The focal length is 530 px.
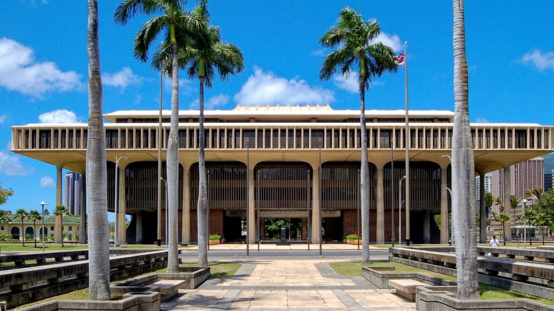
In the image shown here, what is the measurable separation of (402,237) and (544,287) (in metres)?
62.5

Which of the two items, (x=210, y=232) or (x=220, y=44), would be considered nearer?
(x=220, y=44)

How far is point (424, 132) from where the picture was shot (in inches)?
2554

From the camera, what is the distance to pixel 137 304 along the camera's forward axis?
12641 millimetres

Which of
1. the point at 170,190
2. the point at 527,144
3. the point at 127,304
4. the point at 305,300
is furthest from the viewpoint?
the point at 527,144

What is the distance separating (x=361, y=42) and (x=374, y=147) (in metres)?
36.8

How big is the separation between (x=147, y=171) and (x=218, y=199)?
10261 mm

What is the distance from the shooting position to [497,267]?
653 inches

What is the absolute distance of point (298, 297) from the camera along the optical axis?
17.8 m

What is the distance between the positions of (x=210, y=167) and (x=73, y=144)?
18.1 meters

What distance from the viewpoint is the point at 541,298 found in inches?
533

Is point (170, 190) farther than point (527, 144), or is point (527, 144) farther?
point (527, 144)

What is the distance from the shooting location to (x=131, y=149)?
2544 inches

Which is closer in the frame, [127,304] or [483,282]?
[127,304]

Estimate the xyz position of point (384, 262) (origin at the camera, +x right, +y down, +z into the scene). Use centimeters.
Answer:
(586, 586, 2922)

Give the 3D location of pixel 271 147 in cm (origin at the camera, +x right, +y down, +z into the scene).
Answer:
(-63, -96, 6550)

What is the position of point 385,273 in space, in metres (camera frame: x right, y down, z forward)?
(4.03, 4.39, 19.78)

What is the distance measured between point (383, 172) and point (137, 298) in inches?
2391

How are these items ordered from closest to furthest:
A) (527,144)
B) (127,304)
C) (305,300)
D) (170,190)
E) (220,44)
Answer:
(127,304)
(305,300)
(170,190)
(220,44)
(527,144)

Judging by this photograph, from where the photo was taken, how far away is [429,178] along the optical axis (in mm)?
72500

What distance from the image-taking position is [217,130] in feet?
215

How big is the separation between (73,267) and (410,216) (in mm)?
67727

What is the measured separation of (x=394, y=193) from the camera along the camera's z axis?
71.8 metres
